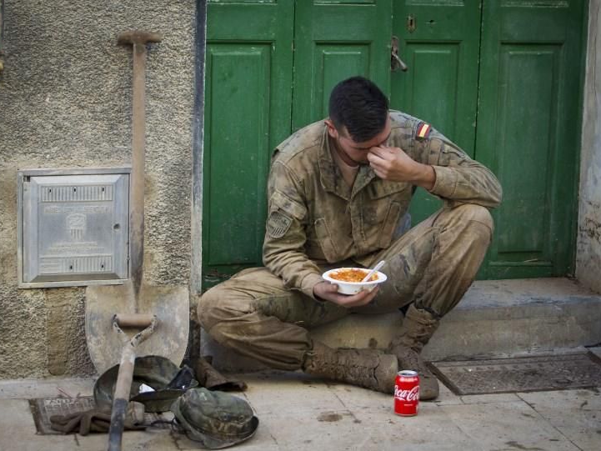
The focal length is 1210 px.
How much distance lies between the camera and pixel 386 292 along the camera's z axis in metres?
5.52

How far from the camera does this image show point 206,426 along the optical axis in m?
4.67

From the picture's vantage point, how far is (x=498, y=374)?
18.5ft

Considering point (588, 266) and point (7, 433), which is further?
point (588, 266)

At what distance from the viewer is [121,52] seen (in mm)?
5256

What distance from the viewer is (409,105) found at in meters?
6.11

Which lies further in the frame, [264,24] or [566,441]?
[264,24]

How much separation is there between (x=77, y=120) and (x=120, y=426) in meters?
1.52

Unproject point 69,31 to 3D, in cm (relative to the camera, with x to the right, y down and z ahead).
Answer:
(-99, -83, 518)

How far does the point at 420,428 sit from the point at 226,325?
38.6 inches

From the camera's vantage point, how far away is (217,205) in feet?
19.4

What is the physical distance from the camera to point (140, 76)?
16.9 feet

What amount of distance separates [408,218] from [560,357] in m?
1.03

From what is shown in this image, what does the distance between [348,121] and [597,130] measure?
170 centimetres

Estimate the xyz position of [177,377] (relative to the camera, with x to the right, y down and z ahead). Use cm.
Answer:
(-52, 64, 510)

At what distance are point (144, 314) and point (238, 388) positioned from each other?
0.54 m

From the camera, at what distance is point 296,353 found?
211 inches

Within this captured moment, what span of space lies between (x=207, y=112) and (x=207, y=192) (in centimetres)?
39

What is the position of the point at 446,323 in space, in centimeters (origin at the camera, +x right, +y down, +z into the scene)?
(70, 47, 582)

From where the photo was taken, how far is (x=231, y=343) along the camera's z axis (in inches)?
210

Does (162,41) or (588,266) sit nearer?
(162,41)
